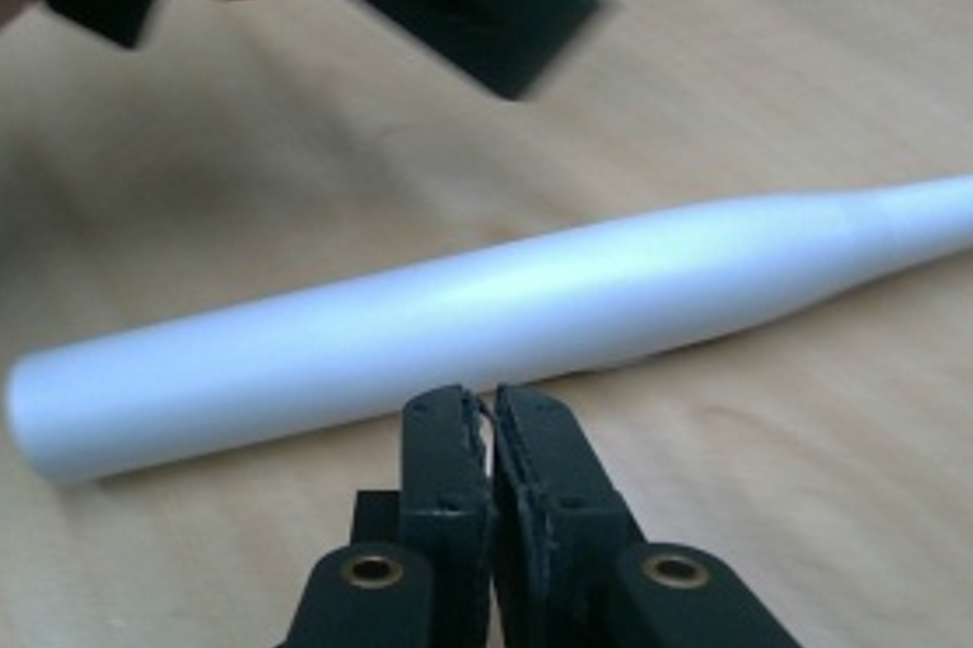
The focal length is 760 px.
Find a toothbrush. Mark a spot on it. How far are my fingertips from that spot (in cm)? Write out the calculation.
Where the fingertips would meet: pixel (475, 443), depth ~ 11.2 cm
Toothbrush: pixel (463, 320), depth ~ 13.1 cm
Forward = object depth - fingertip depth = 13.1 - 11.2 = 1.9 cm
Right of the fingertips ~ 0.0 cm
Down from the fingertips ~ -2.0 cm
Straight-line distance = sqrt(forward**2 + right**2 + down**2) = sqrt(1.9**2 + 0.0**2 + (-2.0)**2) = 2.8 cm
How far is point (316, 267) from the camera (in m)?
0.17
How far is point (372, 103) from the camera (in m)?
0.19
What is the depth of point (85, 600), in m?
0.14
